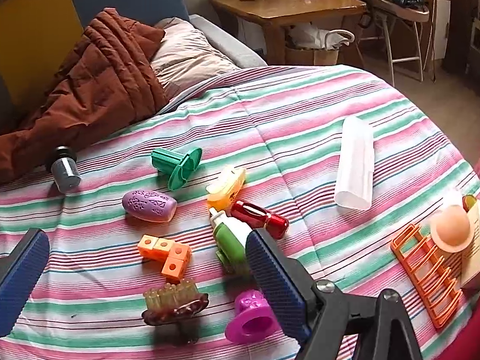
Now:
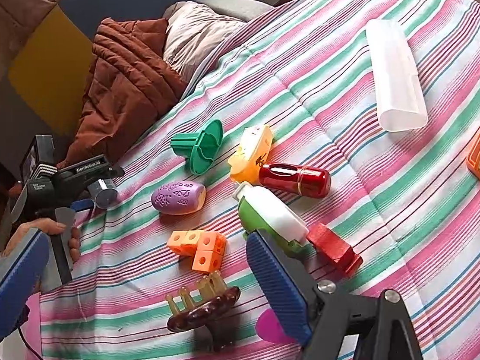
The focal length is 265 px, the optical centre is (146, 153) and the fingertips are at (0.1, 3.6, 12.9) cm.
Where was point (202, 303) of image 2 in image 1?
[186, 302]
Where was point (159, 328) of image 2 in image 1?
[118, 320]
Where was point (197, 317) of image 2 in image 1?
[181, 313]
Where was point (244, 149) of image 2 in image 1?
[223, 182]
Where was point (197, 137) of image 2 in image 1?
[181, 158]
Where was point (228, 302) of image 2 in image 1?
[203, 304]
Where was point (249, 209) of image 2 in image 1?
[229, 234]
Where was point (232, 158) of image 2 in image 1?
[209, 186]
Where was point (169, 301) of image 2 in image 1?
[146, 295]
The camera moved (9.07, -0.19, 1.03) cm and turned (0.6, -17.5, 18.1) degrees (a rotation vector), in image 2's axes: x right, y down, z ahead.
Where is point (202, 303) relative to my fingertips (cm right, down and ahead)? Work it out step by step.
Match in image 1: (186, 302)
Lens distortion: large, but it has little effect on this depth
With the camera's turn undone = (186, 302) rotated by (-0.6, 17.5, -18.1) degrees = (329, 289)
Shift in x = 329 - 202 = 127 px
Pixels from centre = 329 - 146 = 183 px
Depth = (focal length * move right - pixels from centre * move ahead) / shift = (265 * 9.07 - 183 * 1.03) / 127 = (2403.55 - 188.49) / 127 = 2215.06 / 127 = 17.4 cm
Right of the camera ~ 4.2 cm
Down from the camera ~ 11.2 cm
From the fingertips = (right, down, depth) - fingertips = (4.2, 11.2, 17.4) - (0.1, 3.6, 12.9) = (4.1, 7.6, 4.5) cm
Would closing now pinch that exact spot? no
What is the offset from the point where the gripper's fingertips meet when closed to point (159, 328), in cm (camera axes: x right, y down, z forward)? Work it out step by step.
Match in image 1: (118, 320)
Lens distortion: large, but it has little effect on this depth
With the camera's turn undone = (118, 320) rotated by (-0.6, 17.5, -18.1) degrees = (256, 319)
Shift in x = 256 - 159 = 97 px
Pixels from centre = 256 - 146 = 110 px
Depth = (focal length * move right - pixels from centre * move ahead) / shift = (265 * 9.07 - 110 * 1.03) / 97 = (2403.55 - 113.3) / 97 = 2290.25 / 97 = 23.6 cm
Right of the camera ~ 1.3 cm
Down from the camera ~ 18.4 cm
From the fingertips = (right, down, depth) - fingertips = (1.3, 18.4, 23.6) - (0.1, 3.6, 12.9) = (1.2, 14.8, 10.7) cm
Would closing now pinch that exact spot? no
